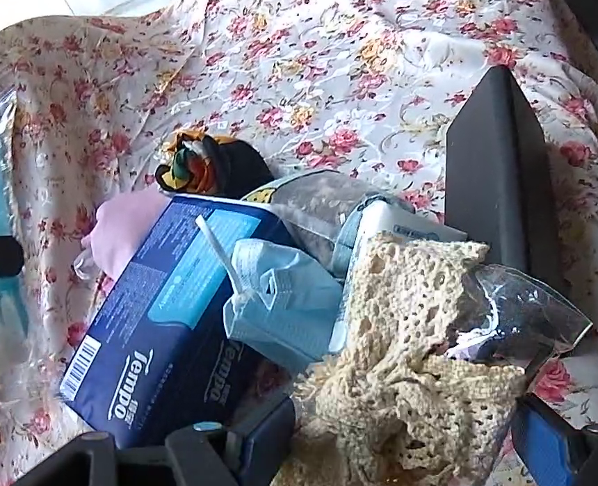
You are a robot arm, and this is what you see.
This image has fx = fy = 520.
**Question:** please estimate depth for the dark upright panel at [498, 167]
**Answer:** 230 millimetres

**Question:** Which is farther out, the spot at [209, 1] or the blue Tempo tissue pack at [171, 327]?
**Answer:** The spot at [209, 1]

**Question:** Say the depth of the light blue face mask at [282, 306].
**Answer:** 233 millimetres

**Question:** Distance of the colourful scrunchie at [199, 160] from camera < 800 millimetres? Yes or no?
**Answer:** Yes

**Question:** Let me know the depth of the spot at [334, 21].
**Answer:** 505 millimetres

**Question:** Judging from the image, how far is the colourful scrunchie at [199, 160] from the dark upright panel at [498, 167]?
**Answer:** 184 millimetres

